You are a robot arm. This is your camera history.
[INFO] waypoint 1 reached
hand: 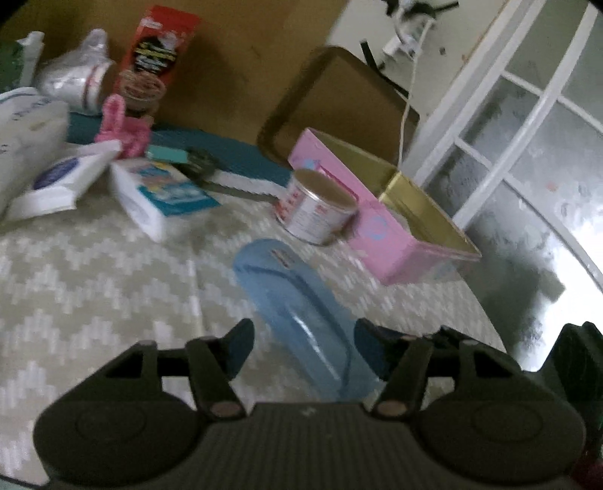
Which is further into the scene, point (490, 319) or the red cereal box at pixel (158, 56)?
point (490, 319)
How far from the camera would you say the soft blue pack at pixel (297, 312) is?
roughly 183 millimetres
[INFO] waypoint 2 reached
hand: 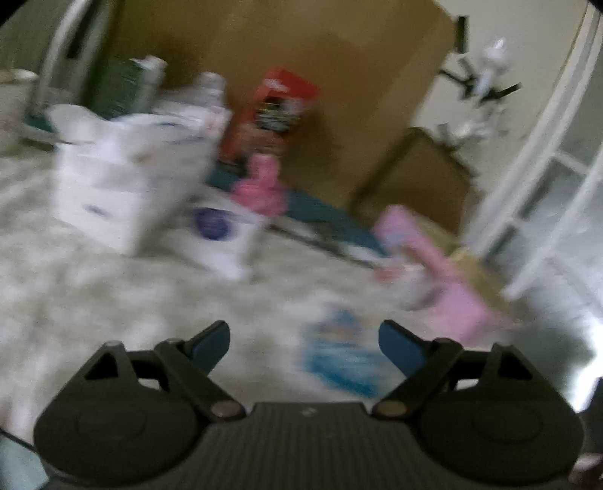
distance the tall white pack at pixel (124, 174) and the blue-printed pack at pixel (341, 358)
roughly 186 millimetres
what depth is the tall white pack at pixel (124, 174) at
roughly 142 millimetres
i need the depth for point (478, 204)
roughly 716 millimetres
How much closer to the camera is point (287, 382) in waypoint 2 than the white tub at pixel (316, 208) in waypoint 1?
115 millimetres
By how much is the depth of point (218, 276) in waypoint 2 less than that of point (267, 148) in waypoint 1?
293 millimetres
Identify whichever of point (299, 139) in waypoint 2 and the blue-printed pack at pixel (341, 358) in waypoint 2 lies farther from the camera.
point (299, 139) in waypoint 2
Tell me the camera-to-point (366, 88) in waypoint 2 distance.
roughly 484 millimetres
